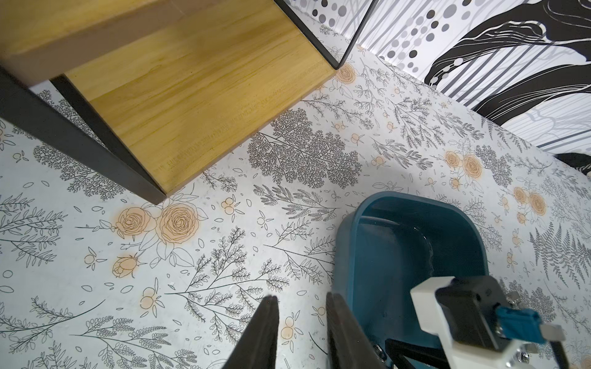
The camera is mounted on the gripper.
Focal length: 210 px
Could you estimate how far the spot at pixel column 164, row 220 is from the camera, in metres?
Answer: 0.213 m.
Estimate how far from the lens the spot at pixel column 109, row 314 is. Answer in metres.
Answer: 0.185 m.
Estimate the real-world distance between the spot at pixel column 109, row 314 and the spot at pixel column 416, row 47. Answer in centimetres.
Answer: 51.5 cm.
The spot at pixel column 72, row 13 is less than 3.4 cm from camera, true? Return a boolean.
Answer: False
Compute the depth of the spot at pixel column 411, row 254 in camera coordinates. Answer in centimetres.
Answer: 27.2 cm.
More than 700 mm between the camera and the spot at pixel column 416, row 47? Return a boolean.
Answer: False
